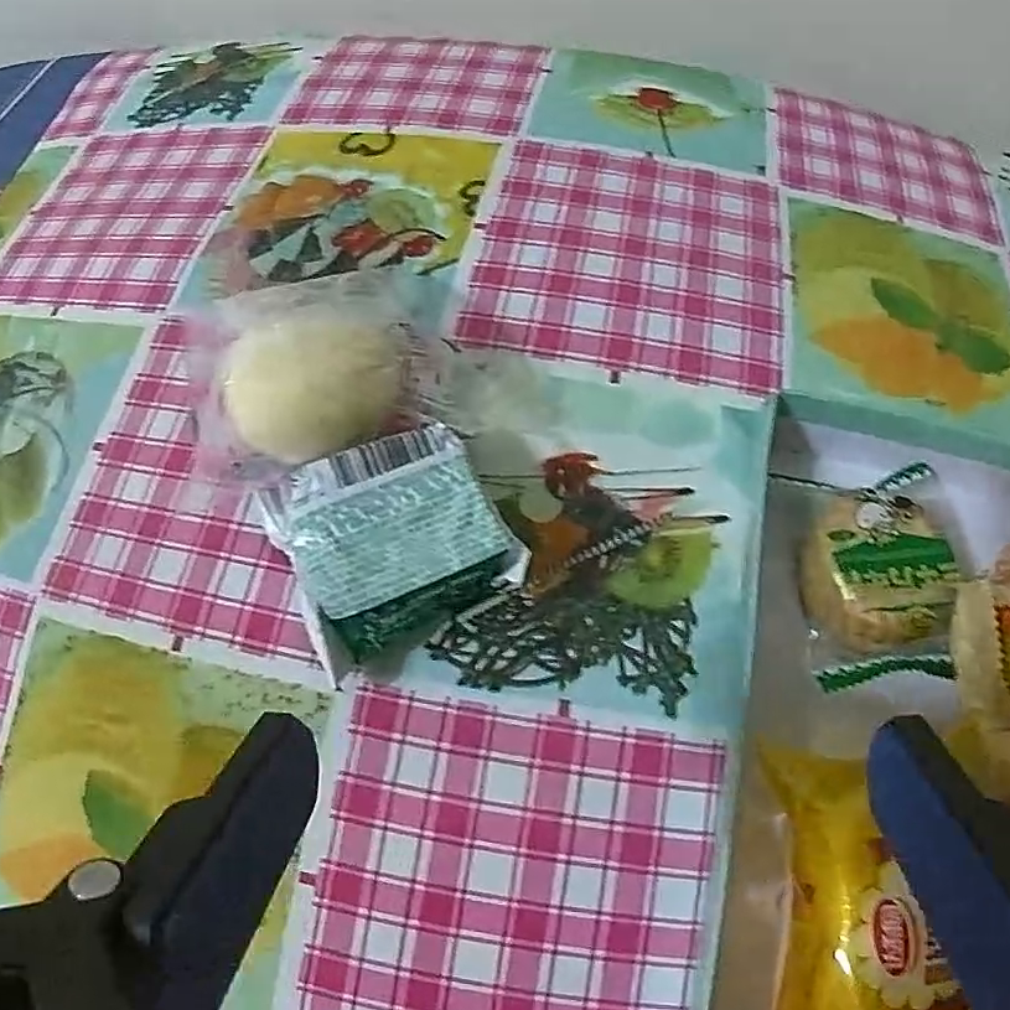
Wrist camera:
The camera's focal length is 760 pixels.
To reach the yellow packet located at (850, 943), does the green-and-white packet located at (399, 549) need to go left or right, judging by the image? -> Right
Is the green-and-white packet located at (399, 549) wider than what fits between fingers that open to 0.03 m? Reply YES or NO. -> YES
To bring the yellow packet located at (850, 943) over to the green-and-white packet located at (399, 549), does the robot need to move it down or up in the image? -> Up
